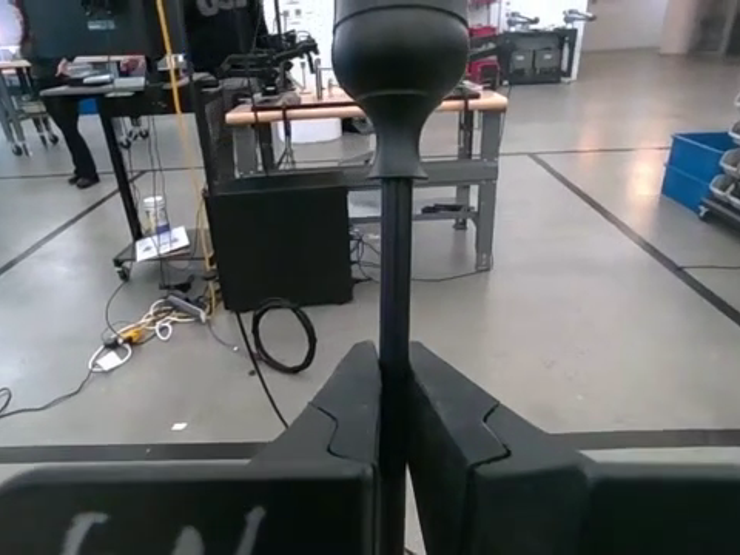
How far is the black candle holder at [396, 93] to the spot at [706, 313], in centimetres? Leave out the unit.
253.8
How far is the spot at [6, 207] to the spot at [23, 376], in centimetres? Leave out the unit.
256.9
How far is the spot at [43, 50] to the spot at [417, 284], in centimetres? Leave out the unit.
199.4
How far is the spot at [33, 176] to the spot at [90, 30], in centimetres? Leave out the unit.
307.3
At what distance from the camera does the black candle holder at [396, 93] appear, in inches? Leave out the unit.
3.3
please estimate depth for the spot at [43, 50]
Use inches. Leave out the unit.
83.6
